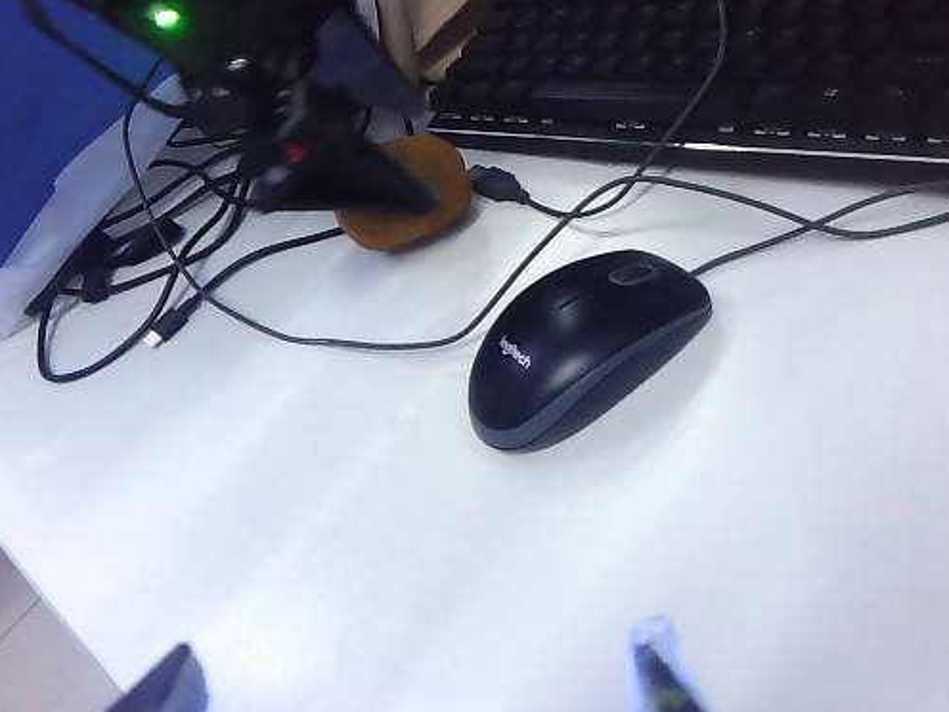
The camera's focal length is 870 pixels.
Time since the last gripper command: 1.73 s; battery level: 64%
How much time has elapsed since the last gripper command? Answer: The time elapsed since the last gripper command is 1.73 s.
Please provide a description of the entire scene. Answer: A black wired mouse rests on a white tabletop, with a black keyboard behind it. Tangled black cables lie on the left, near a dark device with a green light and a rounded orange-brown item. Two gripper tips appear at the bottom edge, and a blue surface is visible in the upper left corner.
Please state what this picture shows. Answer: The picture shows a white work surface holding computer peripherals and several dark cables, with the tips of a gripper visible at the bottom edge.
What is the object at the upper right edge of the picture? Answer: A black keyboard
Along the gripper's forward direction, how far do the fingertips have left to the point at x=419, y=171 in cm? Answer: 34.8 centimeters
